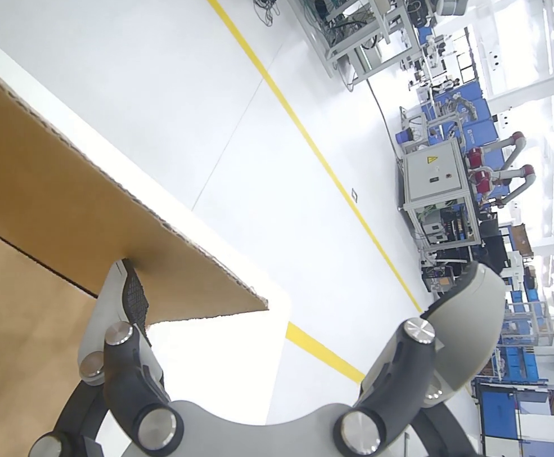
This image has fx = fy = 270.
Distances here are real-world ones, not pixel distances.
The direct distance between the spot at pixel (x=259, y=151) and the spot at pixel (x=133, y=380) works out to 1.673 m.
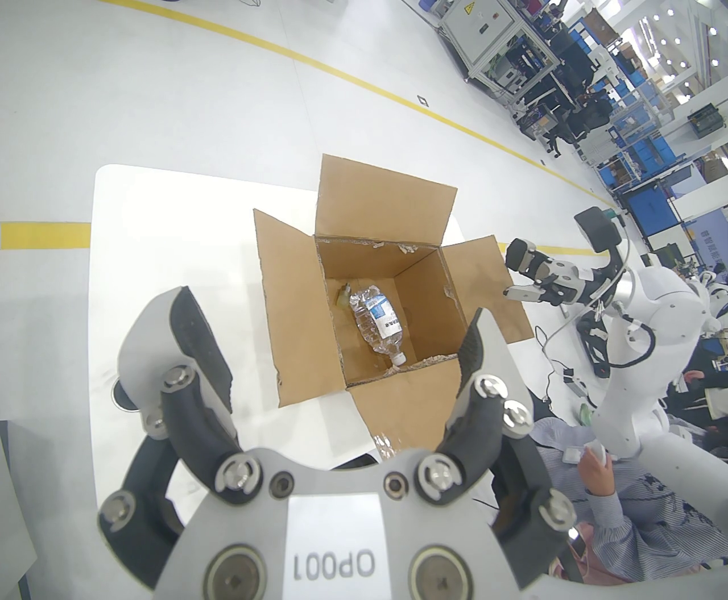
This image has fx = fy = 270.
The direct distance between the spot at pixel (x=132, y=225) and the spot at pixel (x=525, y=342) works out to 2.506 m.
